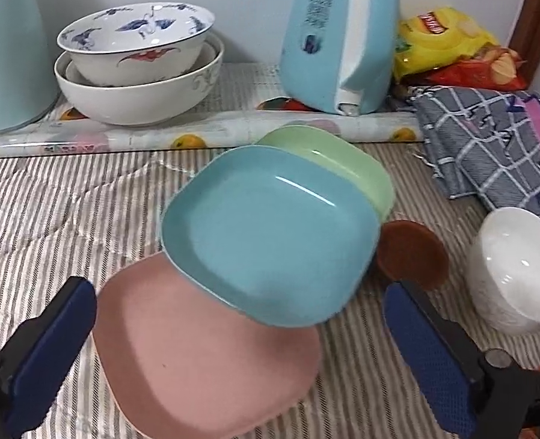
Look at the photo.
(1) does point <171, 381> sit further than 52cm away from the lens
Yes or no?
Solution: No
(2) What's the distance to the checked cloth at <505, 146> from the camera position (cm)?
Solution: Roughly 39.2cm
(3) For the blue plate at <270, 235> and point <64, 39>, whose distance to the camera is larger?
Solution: Point <64, 39>
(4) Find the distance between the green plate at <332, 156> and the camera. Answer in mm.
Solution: Roughly 379mm
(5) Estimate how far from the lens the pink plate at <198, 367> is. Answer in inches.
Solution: Roughly 9.7in
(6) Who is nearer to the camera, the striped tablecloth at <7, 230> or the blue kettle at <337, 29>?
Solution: The striped tablecloth
